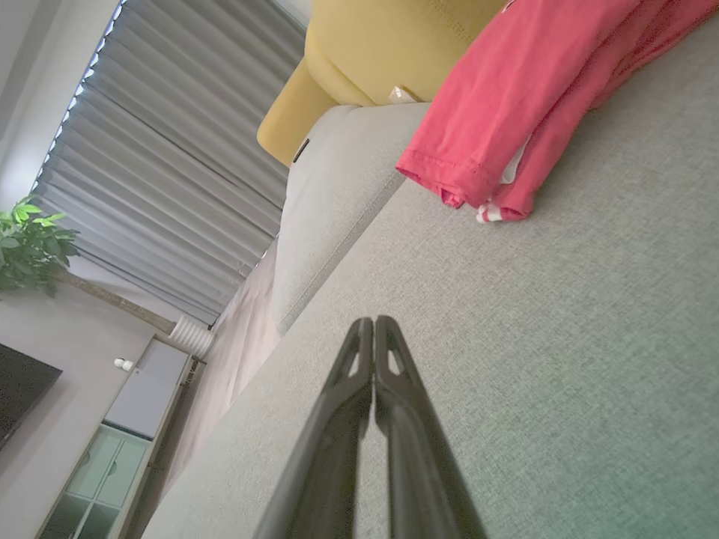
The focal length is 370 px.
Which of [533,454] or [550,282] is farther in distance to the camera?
[550,282]

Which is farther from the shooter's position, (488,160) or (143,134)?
(143,134)

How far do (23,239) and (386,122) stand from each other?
3.386 m

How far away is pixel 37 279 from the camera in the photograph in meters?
2.984

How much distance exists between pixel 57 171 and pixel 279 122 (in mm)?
2408

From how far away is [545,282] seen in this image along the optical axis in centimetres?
18.1

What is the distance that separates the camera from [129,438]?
2.189 metres

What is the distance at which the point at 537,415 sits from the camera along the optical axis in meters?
0.148

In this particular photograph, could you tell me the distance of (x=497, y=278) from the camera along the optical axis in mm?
207

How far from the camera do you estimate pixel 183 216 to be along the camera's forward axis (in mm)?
3844

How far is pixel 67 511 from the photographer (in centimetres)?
170.3

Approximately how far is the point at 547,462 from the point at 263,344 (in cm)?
202.0

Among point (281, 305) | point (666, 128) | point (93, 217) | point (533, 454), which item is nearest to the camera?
point (533, 454)

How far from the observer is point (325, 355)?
0.320 meters

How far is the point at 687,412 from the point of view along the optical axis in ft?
0.367

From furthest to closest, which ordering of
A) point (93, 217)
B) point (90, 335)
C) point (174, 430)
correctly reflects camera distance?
1. point (93, 217)
2. point (90, 335)
3. point (174, 430)

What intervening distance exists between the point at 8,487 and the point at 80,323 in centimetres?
149.0

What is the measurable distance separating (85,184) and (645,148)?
14.730 ft

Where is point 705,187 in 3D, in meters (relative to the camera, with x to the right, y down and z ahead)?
(0.143, -0.034, 0.146)

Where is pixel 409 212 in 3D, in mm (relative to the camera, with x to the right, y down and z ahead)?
(48, -55, 361)

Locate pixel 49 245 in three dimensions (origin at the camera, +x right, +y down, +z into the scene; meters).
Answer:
(-2.512, -0.192, 3.001)

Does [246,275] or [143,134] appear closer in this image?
[143,134]

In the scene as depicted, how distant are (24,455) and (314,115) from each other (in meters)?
2.855
